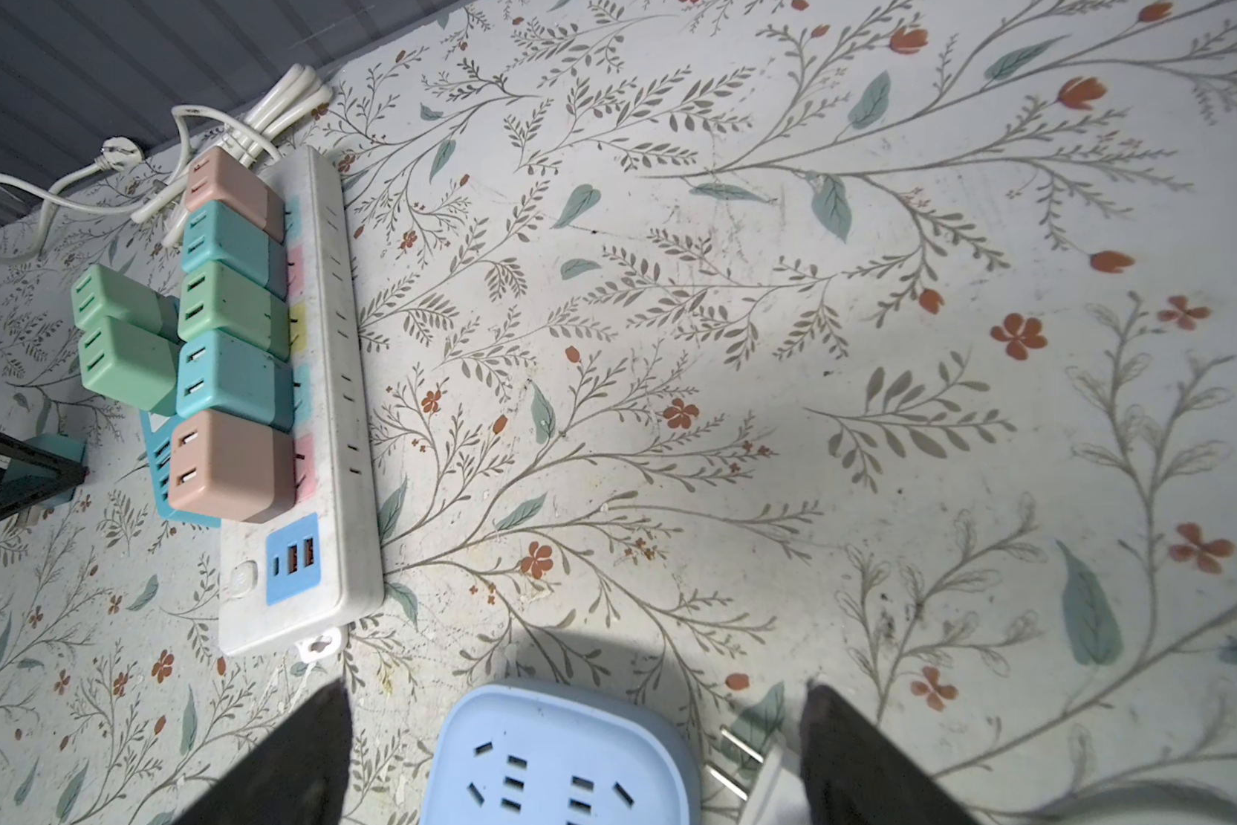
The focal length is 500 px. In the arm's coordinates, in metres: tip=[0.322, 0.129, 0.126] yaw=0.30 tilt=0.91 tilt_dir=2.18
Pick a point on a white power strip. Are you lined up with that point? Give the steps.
White power strip: pixel (345, 379)
Spot straight below the gripper: (676, 674)
Error right in the picture ≈ -0.171 m
Error up in the picture ≈ 0.140 m
Picture right, in the arm's axes = (cos(yaw), sin(yaw)) = (cos(0.30), sin(0.30)) = (0.955, 0.296)
Picture up, in the arm's axes = (-sin(yaw), cos(yaw)) = (-0.296, 0.955)
Move = error right · picture right + error up · picture up = -0.171 · (0.955, 0.296) + 0.140 · (-0.296, 0.955) = (-0.205, 0.083) m
Goal = tip + move = (0.322, 0.129) + (-0.205, 0.083) = (0.117, 0.212) m
Length of the move = √((-0.205)² + 0.083²) = 0.221 m
Lined up (within 0.02 m)? 0.221 ≥ 0.02, so no
